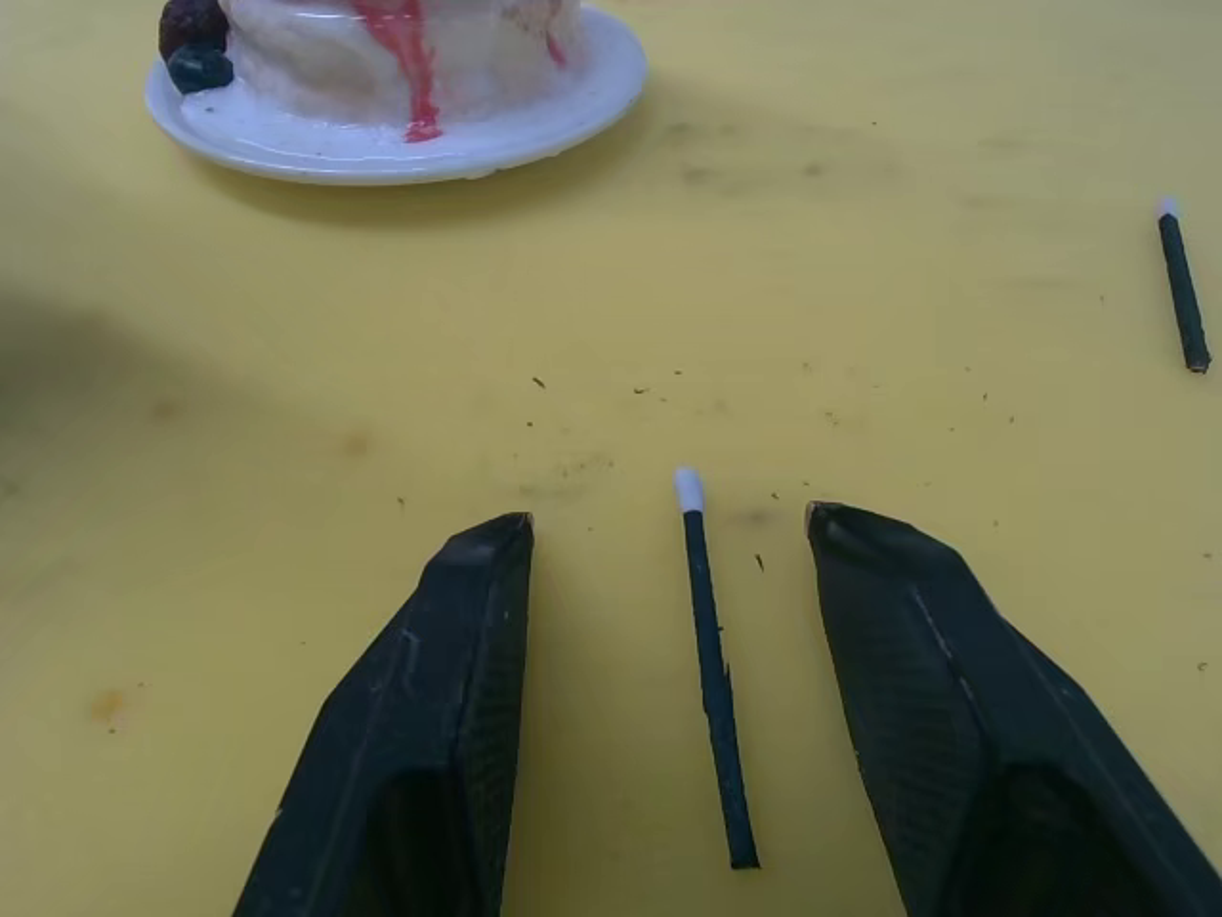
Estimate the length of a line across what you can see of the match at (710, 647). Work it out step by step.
Real span ≈ 5.7 cm
Opposite edges: (683, 468), (744, 869)
Apparent span = √((744 - 683)² + (869 - 468)²) = 406 px
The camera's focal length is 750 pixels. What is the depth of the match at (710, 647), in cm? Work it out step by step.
Distance = focal length · real span / apparent span = 750 · 5.7 / 406 = 10.5 cm
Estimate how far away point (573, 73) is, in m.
0.174
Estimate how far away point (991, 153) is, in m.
0.200
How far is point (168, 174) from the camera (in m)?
0.173
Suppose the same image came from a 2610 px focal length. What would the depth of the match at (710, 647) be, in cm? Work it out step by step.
Distance = focal length · real span / apparent span = 2610 · 5.7 / 406 = 36.6 cm
